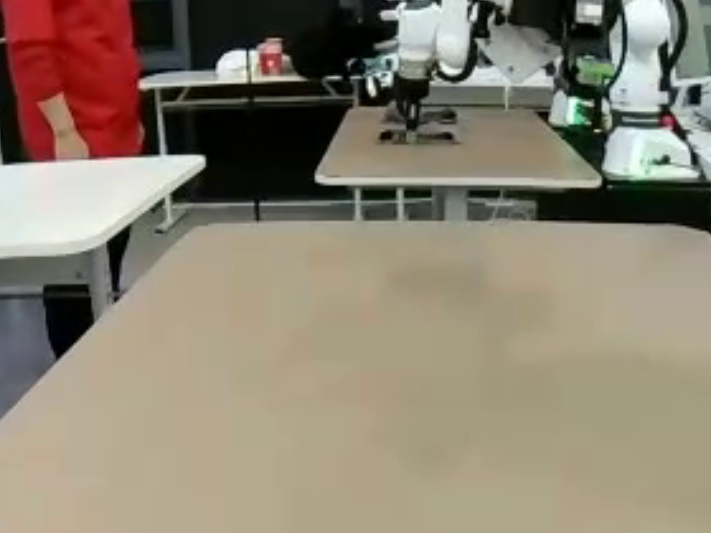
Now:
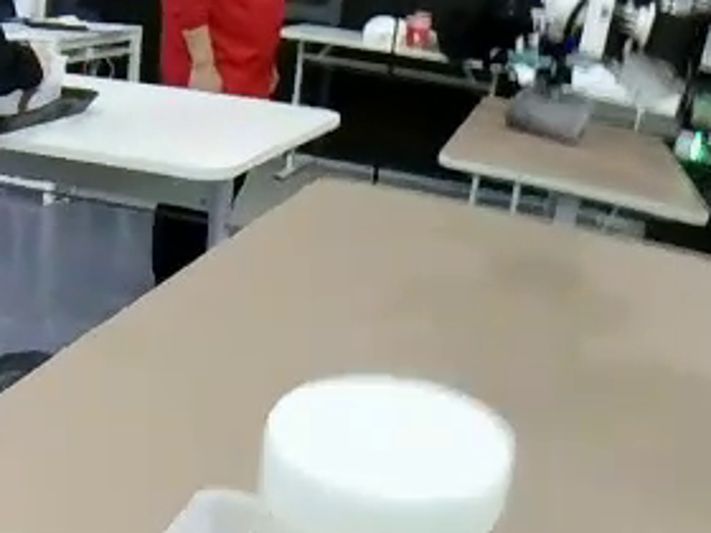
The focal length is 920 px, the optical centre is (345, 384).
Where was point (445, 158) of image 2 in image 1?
[322, 177]
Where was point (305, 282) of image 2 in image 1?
[195, 342]
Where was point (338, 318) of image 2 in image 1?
[238, 375]
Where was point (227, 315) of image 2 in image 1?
[114, 399]
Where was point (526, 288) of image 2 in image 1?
[436, 295]
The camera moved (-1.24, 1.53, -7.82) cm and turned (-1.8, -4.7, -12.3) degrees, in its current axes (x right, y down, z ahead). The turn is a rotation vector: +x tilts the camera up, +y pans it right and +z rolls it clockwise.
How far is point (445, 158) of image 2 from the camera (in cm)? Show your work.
Same point in image 1: (322, 177)
Lens distortion: small
With the camera's turn undone = (322, 177) rotated by (1.8, 4.7, 12.3) degrees = (445, 154)
Disparity in y = 154 − 158 = -4 px, too small to triangulate
Estimated depth ≈ 193.1 cm
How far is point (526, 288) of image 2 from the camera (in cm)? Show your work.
Same point in image 1: (436, 295)
Lens distortion: small
With the camera's turn undone = (436, 295) rotated by (1.8, 4.7, 12.3) degrees = (533, 295)
Disparity in x = 533 − 526 = 7 px, too small to triangulate
Estimated depth ≈ 85.2 cm
